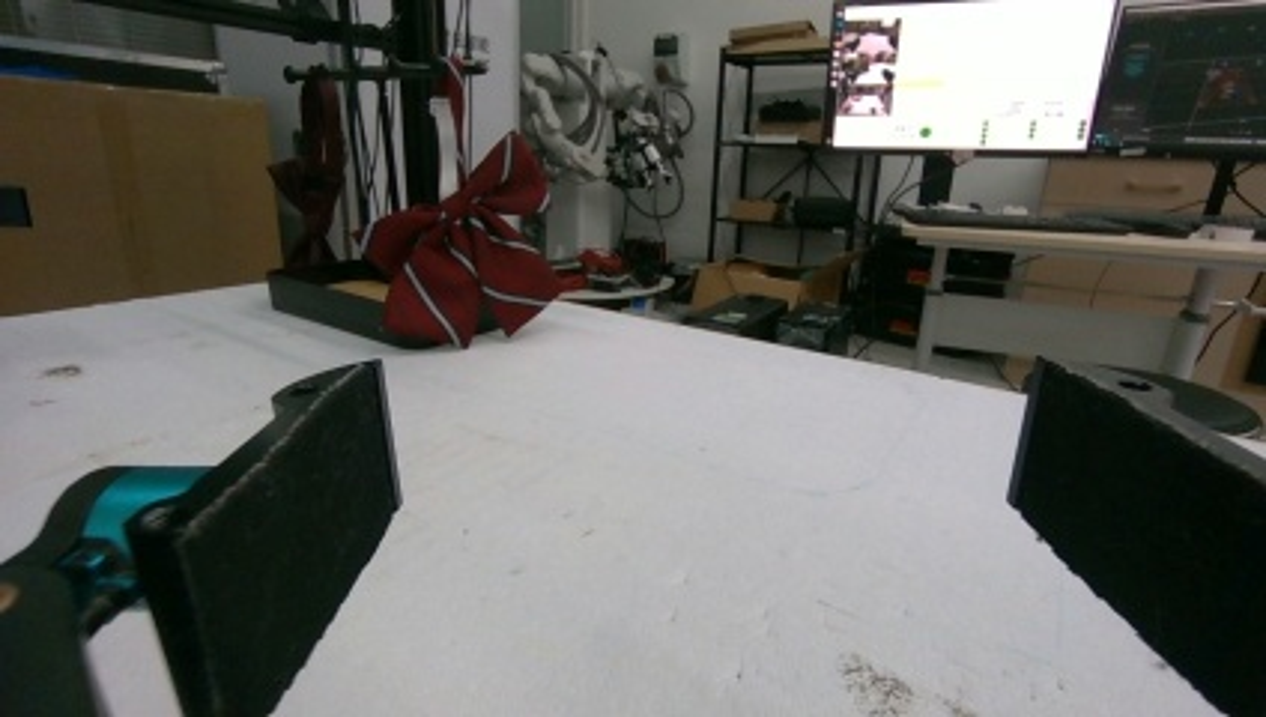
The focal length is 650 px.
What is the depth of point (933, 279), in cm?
169.6
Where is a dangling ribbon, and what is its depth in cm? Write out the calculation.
Position in the image: (458, 261)
Endpoints: (422, 336), (522, 139)
Size in the image = sqrt((522 - 422)**2 + (336 - 139)**2) = 221 px
Actual size ~ 14.8 cm
Distance from the camera = focal length * actual size / size in the image = 650 * 14.8 / 221 = 43.5 cm
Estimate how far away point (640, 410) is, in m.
0.353
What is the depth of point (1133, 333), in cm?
161.3
